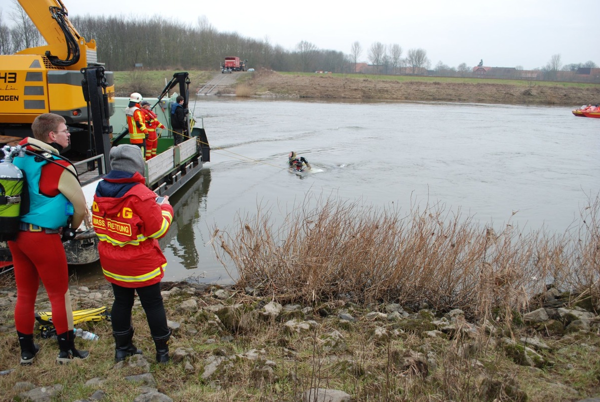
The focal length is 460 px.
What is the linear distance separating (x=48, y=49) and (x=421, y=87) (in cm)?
5545

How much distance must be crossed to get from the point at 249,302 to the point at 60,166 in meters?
2.76

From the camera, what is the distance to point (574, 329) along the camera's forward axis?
4913 millimetres

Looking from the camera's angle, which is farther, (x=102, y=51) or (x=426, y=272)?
(x=102, y=51)

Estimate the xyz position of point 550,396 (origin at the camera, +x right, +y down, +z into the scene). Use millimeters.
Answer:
(1864, 1453, 3450)

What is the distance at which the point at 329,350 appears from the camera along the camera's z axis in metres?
4.17

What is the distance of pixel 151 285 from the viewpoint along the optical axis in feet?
11.4

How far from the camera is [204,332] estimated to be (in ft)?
14.7

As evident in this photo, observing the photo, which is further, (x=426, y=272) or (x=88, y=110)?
(x=88, y=110)

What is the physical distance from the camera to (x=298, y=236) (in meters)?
6.57

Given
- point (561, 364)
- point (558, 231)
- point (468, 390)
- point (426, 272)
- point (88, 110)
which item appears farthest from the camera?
point (558, 231)

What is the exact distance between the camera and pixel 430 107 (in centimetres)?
4363

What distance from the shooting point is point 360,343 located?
14.1 feet

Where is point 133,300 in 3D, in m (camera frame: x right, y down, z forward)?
(-1.29, 0.77, 3.60)

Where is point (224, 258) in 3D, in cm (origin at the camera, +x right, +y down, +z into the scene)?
(-124, 94, 760)

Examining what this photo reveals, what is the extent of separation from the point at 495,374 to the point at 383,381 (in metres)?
0.92

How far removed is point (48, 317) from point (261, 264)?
103 inches

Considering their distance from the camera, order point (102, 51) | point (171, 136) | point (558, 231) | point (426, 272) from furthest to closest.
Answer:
point (102, 51) → point (171, 136) → point (558, 231) → point (426, 272)

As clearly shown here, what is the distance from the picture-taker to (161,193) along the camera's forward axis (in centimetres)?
1032

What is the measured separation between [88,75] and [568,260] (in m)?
7.55

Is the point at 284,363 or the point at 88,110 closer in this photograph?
the point at 284,363

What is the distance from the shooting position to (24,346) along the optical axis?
11.8ft

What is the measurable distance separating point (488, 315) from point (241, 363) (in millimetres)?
2922
